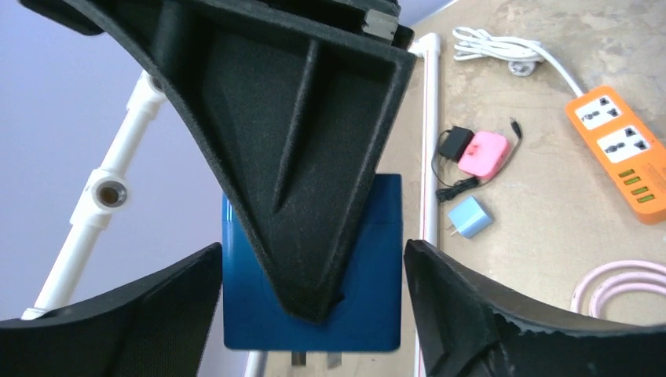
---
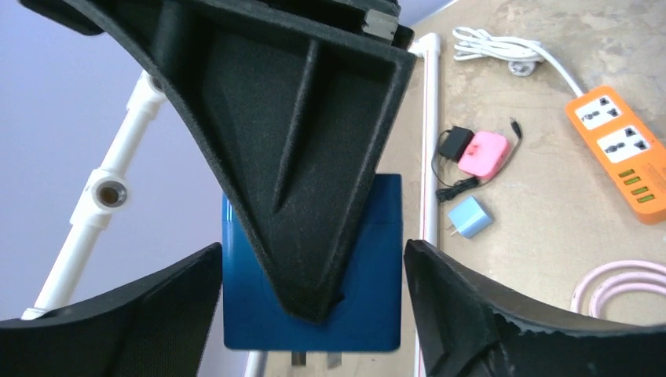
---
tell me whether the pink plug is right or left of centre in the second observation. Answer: right
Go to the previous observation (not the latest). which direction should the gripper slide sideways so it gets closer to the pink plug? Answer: right
